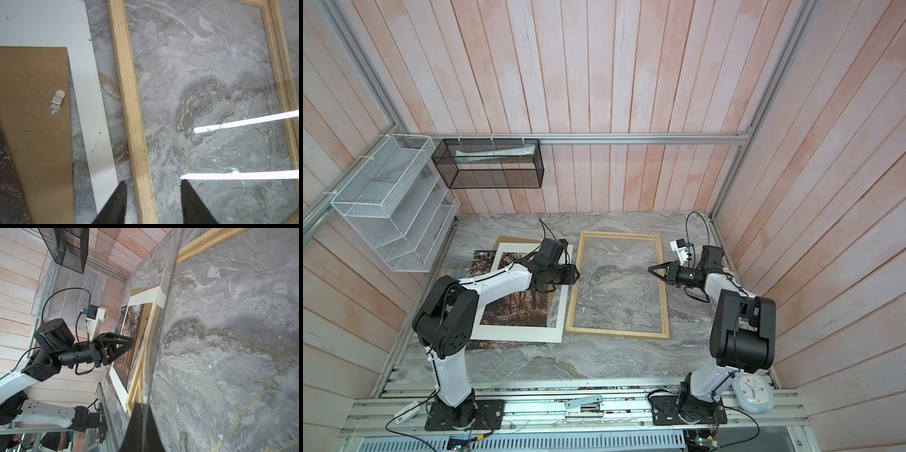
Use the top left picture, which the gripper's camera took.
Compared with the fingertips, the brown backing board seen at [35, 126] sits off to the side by 10.7 cm to the left.
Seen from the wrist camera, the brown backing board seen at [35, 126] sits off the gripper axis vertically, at 2.7 cm up.
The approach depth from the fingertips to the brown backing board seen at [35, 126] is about 3.9 cm.
